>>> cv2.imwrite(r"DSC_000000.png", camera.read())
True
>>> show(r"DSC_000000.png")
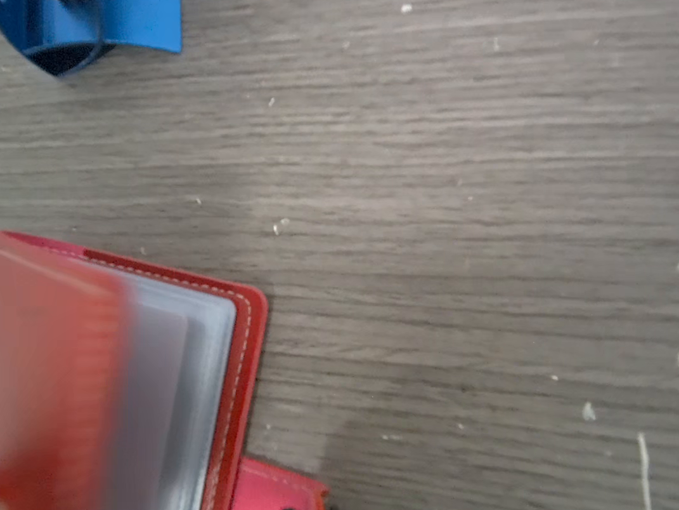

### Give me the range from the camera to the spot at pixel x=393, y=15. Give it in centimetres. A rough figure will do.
11

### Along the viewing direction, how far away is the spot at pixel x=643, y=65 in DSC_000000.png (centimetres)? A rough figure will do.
10

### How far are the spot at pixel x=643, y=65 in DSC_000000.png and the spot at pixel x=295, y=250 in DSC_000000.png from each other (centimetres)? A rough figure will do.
9

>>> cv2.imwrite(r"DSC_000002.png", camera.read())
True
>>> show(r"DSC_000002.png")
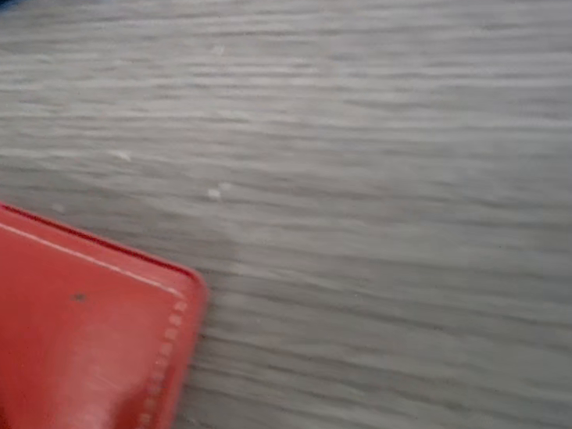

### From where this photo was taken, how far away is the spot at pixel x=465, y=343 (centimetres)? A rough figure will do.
12

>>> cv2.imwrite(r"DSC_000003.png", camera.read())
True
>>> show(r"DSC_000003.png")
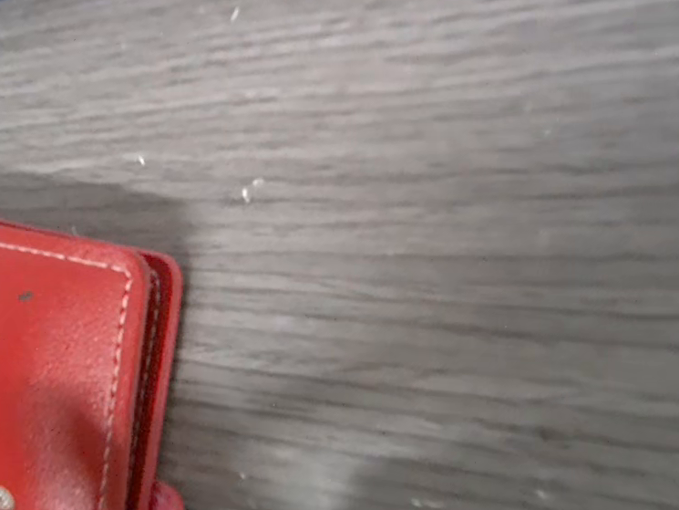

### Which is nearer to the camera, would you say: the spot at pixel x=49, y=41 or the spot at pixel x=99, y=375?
spot at pixel x=99, y=375

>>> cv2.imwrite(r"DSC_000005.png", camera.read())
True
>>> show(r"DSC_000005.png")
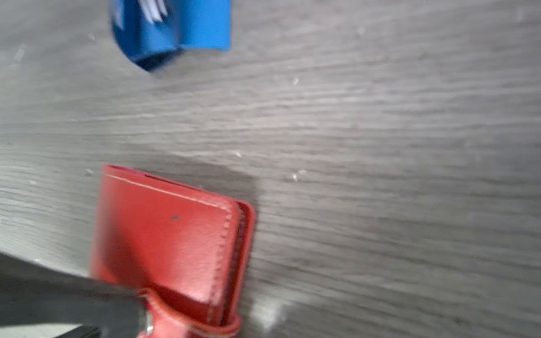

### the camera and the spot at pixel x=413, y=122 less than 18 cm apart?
Yes

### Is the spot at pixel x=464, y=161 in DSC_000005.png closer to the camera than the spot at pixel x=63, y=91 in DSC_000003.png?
Yes

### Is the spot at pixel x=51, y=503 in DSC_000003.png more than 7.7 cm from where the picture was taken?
Yes

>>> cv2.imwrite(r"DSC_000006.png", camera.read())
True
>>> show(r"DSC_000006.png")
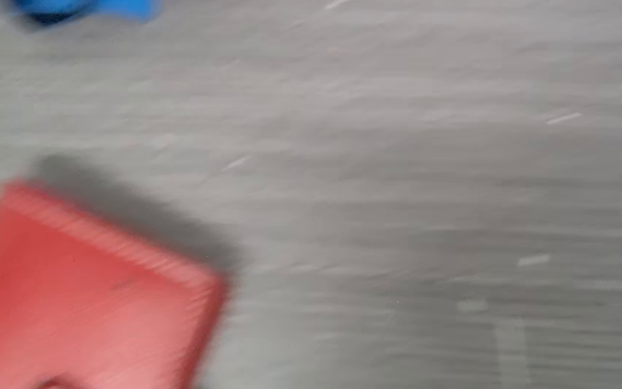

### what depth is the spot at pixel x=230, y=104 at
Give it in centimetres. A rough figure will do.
16

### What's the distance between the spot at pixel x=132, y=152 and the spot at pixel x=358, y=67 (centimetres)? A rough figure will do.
8

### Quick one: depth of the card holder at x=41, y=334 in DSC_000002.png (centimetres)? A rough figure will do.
10

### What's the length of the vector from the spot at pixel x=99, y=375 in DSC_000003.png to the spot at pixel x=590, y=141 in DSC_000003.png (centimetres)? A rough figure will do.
8

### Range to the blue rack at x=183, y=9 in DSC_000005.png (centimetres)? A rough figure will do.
11

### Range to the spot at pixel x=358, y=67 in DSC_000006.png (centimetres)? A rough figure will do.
15

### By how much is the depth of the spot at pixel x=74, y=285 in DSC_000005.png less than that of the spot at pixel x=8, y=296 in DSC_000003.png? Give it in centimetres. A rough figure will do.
3

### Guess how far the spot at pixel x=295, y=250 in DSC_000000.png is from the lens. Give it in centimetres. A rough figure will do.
11

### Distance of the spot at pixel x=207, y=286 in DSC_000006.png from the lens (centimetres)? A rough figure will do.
15

